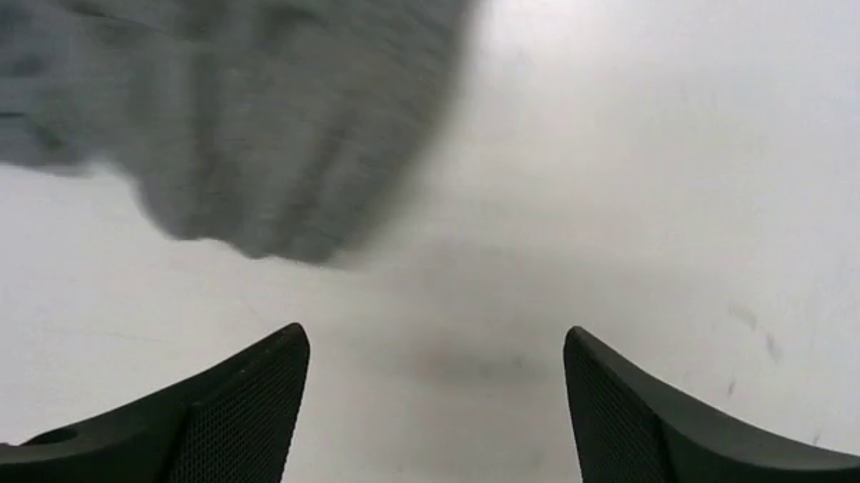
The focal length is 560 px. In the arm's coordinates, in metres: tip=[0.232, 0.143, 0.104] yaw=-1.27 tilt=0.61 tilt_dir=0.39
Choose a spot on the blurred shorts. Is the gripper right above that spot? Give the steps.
Blurred shorts: at (273, 85)
Where the gripper would land: (456, 254)
Gap right in the picture ≈ -0.073 m
Gap up in the picture ≈ 0.069 m
Picture right, in the arm's axes = (cos(yaw), sin(yaw)) = (cos(-1.27), sin(-1.27)) = (0.296, -0.955)
Picture up, in the arm's axes = (-sin(yaw), cos(yaw)) = (0.955, 0.296)
Move = gap right × picture right + gap up × picture up = -0.073 × (0.296, -0.955) + 0.069 × (0.955, 0.296) = (0.044, 0.090) m
Goal = tip + move = (0.232, 0.143) + (0.044, 0.090) = (0.276, 0.233) m
Distance to move = √(0.044² + 0.090²) = 0.100 m
Lined up (within 0.02 m)? 0.100 ≥ 0.02, so no
